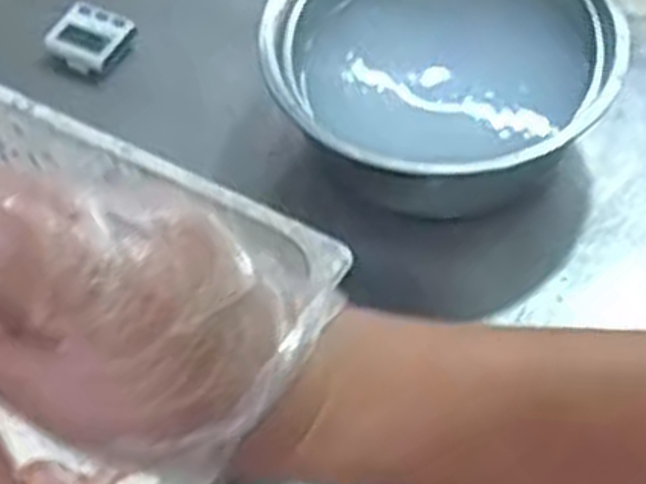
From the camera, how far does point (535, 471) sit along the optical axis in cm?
37.3

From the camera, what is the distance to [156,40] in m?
1.205

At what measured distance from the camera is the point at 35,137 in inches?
37.72

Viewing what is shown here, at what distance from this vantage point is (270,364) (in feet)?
1.163

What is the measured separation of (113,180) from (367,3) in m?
0.284

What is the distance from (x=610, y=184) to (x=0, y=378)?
0.803m

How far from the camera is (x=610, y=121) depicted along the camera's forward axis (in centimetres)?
109.5

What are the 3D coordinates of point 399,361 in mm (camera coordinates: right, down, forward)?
(26, 40, 378)

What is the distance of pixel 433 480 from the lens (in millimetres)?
376

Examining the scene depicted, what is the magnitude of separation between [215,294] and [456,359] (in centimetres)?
8.9

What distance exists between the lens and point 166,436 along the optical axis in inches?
13.50

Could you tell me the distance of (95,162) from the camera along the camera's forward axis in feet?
3.021

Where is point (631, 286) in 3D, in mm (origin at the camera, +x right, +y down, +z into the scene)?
(272, 40, 1004)

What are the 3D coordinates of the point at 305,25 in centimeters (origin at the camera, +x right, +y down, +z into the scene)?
(-1.4, -18.3, 101.9)

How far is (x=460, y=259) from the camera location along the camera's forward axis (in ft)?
3.412

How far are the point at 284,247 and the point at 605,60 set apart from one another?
1.138 ft
